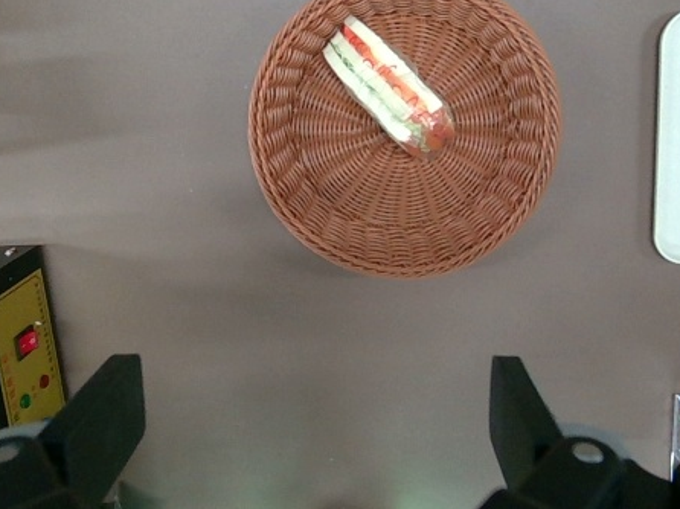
> When grasped by the same hand, would the sandwich stick out further from the fingers than the basket at (331, 198)?
1) yes 2) no
2
> Which would be harder to squeeze onto a nearly full shelf, the basket at (331, 198) or the sandwich?
1) the sandwich 2) the basket
2
